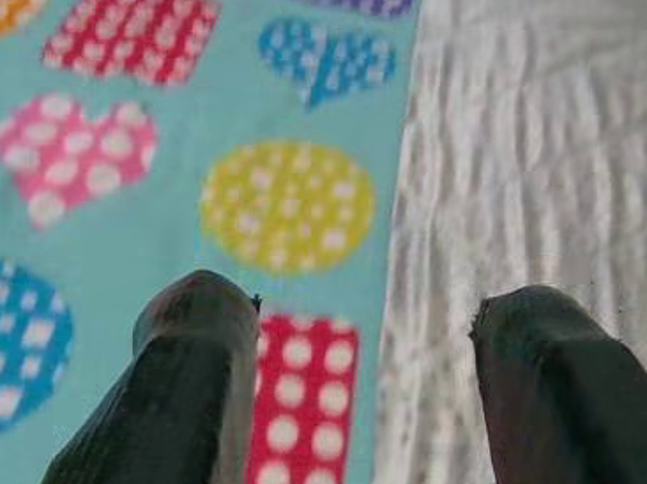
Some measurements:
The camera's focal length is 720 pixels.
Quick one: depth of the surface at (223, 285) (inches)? The depth is 3.7 inches.
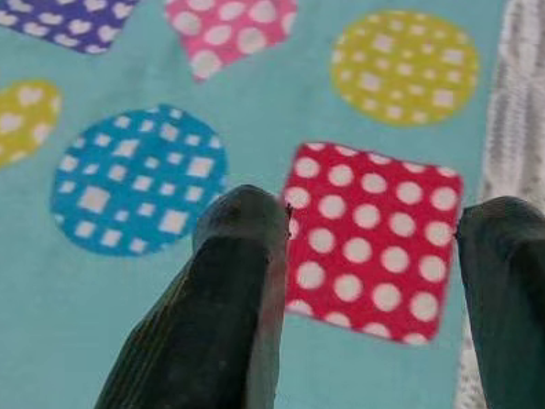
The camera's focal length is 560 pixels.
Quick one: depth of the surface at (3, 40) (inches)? The depth is 20.2 inches.
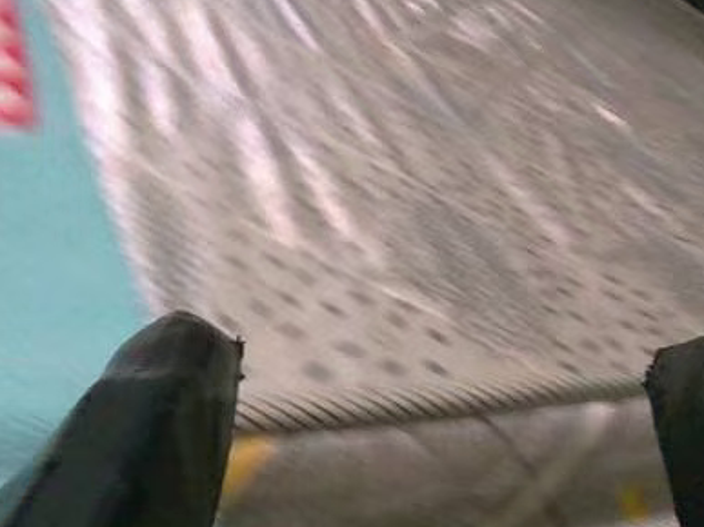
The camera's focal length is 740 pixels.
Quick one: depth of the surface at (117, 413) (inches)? The depth is 2.8 inches.
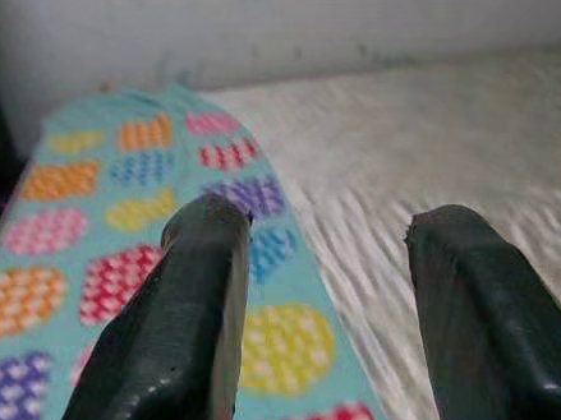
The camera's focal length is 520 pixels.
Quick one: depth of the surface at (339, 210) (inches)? The depth is 32.8 inches.
